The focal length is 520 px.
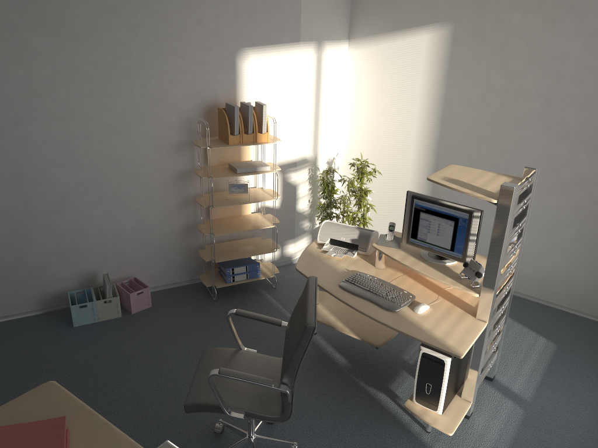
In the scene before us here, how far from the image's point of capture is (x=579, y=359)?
12.9 ft

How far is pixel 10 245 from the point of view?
13.2 ft

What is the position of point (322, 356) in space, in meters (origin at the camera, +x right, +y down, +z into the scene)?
(0.18, 0.99, 3.88)

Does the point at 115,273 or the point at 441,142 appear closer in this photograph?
the point at 115,273

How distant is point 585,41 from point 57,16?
3.88 m

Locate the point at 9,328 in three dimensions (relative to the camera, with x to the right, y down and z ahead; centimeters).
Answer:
(-229, 82, 410)

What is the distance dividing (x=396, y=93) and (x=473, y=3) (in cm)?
102

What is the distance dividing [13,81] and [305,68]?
2334 millimetres

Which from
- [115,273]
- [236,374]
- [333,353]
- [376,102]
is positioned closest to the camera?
[236,374]

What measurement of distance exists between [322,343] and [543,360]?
1.68 metres

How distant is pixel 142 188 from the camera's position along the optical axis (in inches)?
171

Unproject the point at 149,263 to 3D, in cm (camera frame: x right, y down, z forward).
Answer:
(-133, 35, 460)

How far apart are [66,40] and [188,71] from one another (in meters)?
0.91

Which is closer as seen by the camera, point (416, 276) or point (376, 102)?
point (416, 276)

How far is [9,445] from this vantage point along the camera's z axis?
1090 millimetres

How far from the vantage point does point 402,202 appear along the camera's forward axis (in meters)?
5.27

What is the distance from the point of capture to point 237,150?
4.52 m

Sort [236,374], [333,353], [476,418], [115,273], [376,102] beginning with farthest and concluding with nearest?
1. [376,102]
2. [115,273]
3. [333,353]
4. [476,418]
5. [236,374]

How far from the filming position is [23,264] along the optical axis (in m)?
4.12

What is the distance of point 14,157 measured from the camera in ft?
12.6

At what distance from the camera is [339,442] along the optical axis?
3107mm

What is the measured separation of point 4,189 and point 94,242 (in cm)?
79

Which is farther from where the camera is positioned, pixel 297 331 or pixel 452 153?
pixel 452 153
